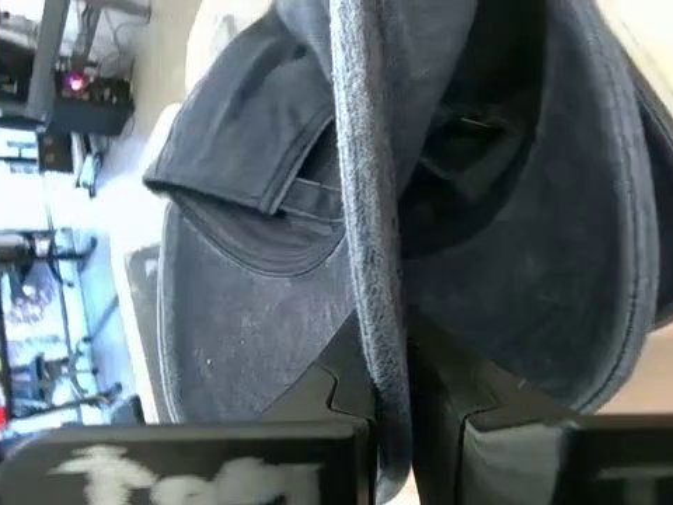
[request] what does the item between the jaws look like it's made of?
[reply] It looks like woven fabric, with a slightly worn surface.
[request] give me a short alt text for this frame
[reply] A wrist camera view of a gripper's jaws around the edge of dark grey-blue headwear, with a cluttered room behind.
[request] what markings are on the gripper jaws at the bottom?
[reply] There are white, uneven-looking shapes on the black jaws.
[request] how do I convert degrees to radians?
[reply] Multiply the degrees by pi and divide by 180.
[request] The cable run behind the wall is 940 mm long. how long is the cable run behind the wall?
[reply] The cable run behind the wall is 940 mm long.
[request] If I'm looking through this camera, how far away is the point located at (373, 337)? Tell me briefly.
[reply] 7.8 cm from the camera.
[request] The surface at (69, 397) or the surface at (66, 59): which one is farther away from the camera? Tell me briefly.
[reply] Probably the surface at (69, 397).
